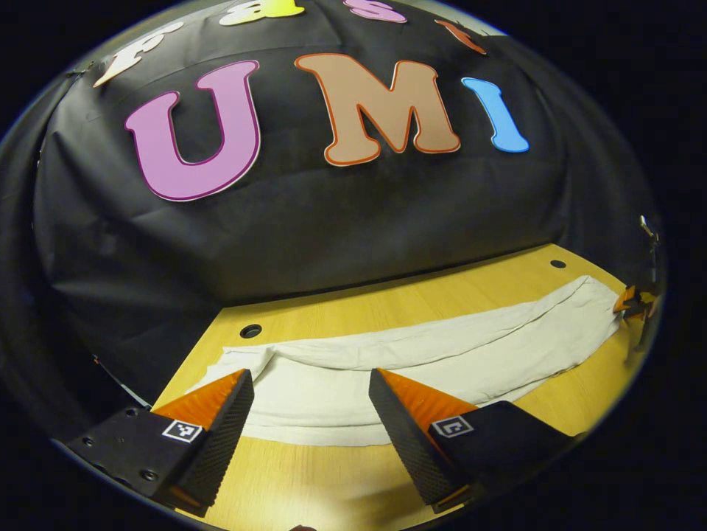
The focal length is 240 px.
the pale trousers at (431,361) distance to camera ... 0.315 metres
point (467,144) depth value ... 0.426 metres
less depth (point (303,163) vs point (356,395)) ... point (356,395)
